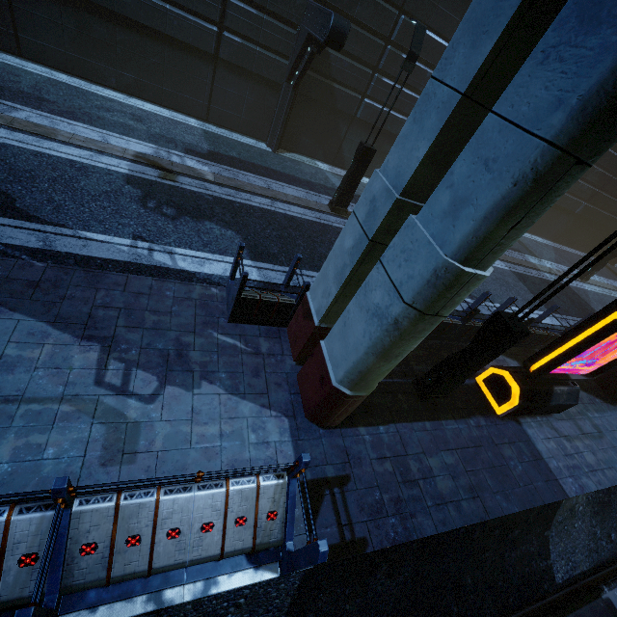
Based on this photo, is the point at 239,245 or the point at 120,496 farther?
the point at 239,245

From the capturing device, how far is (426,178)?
3.67 m

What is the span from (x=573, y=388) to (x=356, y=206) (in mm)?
7491

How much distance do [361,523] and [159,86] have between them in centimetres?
1503

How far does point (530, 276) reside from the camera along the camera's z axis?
51.2 feet

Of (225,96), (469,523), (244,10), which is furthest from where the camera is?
(225,96)

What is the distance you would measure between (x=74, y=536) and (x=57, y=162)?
8212mm

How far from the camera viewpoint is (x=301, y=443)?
503 cm

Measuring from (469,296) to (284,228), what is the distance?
23.4ft

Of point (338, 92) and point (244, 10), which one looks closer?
point (244, 10)

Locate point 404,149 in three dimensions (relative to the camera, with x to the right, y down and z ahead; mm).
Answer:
(1169, -1933, 3760)

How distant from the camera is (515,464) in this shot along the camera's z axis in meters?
6.54

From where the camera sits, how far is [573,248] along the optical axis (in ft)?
80.8

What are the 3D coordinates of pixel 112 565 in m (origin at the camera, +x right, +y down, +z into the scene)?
(-1.93, 2.52, 3.03)

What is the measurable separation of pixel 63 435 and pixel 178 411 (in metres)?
1.37

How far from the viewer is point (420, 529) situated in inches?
190

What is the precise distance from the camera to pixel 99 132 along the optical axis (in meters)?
9.09

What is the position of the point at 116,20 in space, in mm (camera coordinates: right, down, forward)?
(-6346, -9496, 10180)

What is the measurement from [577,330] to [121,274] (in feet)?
29.2

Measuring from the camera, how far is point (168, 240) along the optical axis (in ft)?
23.2

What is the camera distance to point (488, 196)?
2674 millimetres

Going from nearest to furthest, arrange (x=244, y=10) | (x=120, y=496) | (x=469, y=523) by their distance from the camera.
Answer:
(x=120, y=496)
(x=469, y=523)
(x=244, y=10)

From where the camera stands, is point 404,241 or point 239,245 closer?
point 404,241
